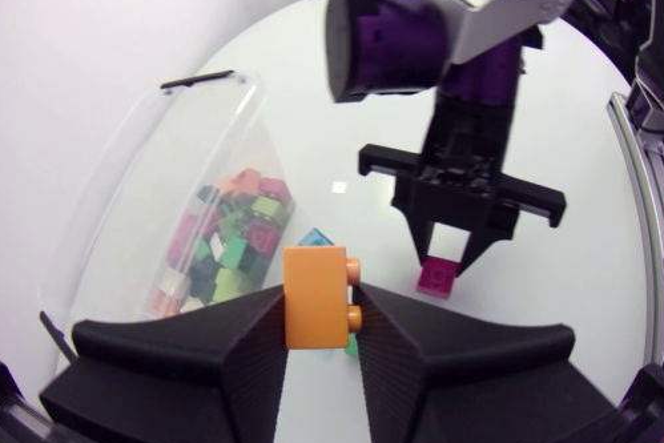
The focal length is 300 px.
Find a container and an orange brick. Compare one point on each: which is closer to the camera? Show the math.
Container: at (143, 180), depth ≈ 31.4 cm
Orange brick: at (316, 298), depth ≈ 8.9 cm
Comparison: 8.9 < 31.4
Answer: orange brick
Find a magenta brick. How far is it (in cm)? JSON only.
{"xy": [438, 274], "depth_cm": 24.7}
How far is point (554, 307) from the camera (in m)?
0.23
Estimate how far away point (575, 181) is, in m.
0.28
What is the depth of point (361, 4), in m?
0.13
